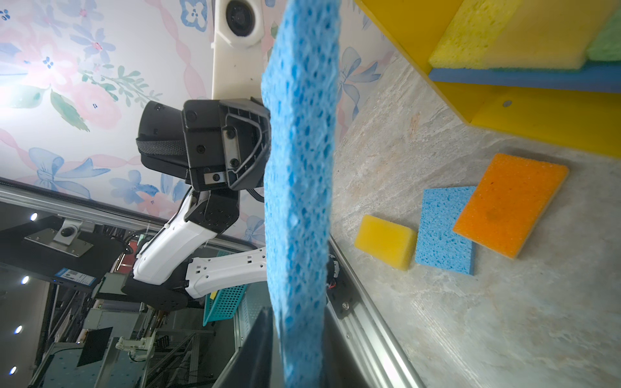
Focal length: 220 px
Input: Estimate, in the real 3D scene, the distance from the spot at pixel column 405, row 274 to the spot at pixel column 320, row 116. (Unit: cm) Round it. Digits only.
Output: 40
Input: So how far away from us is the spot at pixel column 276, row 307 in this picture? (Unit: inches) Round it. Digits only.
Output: 3
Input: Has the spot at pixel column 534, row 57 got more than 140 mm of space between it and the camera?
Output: yes
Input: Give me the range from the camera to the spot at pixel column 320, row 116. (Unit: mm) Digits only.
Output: 61
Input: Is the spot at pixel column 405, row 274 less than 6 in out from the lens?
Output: no
